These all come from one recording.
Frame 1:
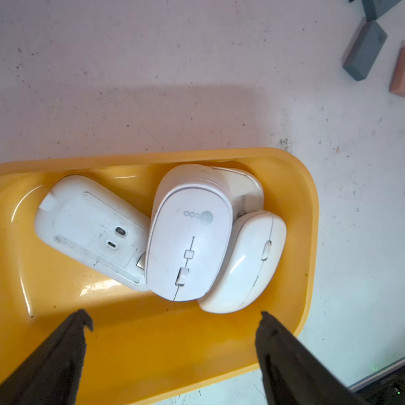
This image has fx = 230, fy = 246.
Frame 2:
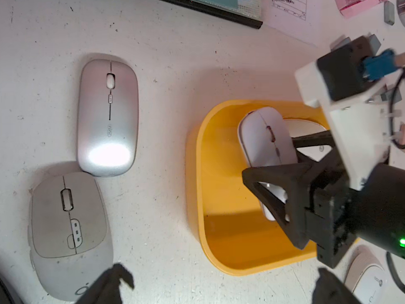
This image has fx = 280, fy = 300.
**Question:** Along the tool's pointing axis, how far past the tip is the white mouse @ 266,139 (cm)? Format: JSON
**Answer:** {"answer_cm": 18.1}

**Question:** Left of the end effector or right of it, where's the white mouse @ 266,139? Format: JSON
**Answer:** {"answer": "right"}

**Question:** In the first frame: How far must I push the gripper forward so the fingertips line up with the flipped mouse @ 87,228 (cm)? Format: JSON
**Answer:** {"answer_cm": 7.5}

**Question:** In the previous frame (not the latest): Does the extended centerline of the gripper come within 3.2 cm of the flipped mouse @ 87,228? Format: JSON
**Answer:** {"answer": false}

